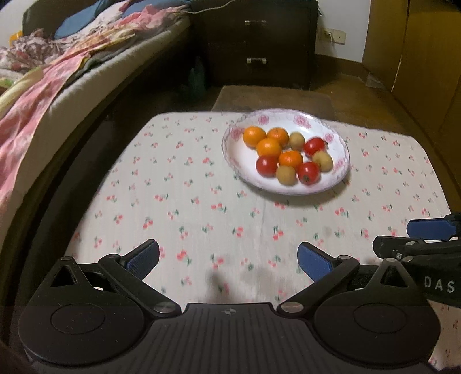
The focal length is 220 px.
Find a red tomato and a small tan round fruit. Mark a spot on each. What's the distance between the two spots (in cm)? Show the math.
Red tomato: at (309, 170), depth: about 26.1 cm
Small tan round fruit: at (320, 157), depth: about 27.4 cm
Gap across the image: about 3.0 cm
Depth gap = 27.4 - 26.1 = 1.3 cm
Straight-line distance = sqrt(gap across the image^2 + depth gap^2) = sqrt(3.0^2 + 1.3^2) = 3.3 cm
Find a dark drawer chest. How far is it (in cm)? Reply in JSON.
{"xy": [252, 42], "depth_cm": 80.3}
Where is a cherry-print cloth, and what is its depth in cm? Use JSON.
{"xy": [229, 239], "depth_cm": 24.5}
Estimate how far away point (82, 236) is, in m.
0.247
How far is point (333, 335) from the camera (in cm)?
4.4
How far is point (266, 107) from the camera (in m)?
0.435
